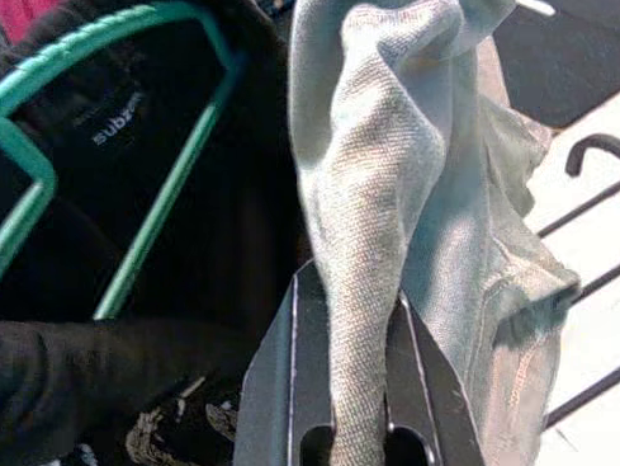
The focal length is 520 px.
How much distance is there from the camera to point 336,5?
3.76 inches

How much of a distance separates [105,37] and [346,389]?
0.169 metres

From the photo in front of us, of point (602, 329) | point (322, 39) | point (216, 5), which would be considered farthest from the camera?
point (602, 329)

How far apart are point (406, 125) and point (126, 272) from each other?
0.554 feet

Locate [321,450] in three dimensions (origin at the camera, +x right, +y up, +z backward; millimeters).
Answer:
(1, -28, -68)

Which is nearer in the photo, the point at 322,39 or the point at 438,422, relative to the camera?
the point at 438,422

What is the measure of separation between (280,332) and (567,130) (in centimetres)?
112.5

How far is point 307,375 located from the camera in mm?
71

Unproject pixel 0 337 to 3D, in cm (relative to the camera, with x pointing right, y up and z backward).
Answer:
(-9.0, -3.0, -15.1)

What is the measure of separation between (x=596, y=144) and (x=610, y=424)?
0.478m

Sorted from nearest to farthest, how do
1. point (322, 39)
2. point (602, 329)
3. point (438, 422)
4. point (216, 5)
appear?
1. point (438, 422)
2. point (322, 39)
3. point (216, 5)
4. point (602, 329)

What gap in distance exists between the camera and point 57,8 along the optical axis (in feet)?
0.597

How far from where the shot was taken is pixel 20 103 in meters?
0.176

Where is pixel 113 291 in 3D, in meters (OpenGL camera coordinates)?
(-0.082, -0.024, -0.216)

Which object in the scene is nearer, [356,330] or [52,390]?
[356,330]

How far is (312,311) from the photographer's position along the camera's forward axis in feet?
0.264

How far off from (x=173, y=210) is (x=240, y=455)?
0.602ft

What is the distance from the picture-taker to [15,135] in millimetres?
175

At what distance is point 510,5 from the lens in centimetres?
12.8

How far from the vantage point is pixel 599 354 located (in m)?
0.774

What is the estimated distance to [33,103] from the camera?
0.180m

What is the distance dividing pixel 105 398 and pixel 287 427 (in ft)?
0.423

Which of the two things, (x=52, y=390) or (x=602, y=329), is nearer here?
(x=52, y=390)
